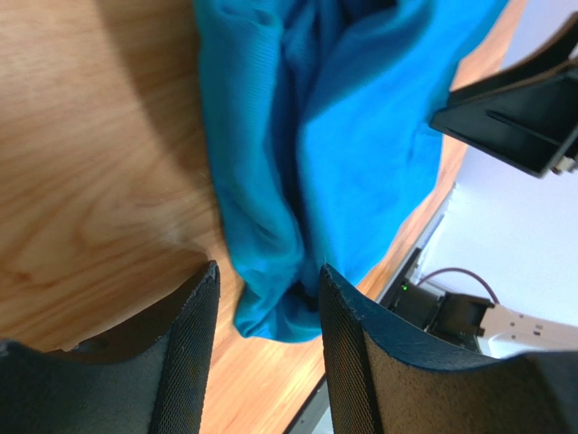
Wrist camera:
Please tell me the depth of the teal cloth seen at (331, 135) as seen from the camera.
Maybe 13.9 cm.
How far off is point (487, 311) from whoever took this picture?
56.3 cm or so.
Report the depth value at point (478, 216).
Somewhere near 85.0 cm.
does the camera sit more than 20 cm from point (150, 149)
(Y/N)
N
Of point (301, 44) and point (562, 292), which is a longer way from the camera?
That's point (562, 292).
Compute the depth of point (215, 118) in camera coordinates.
About 10.4 cm.
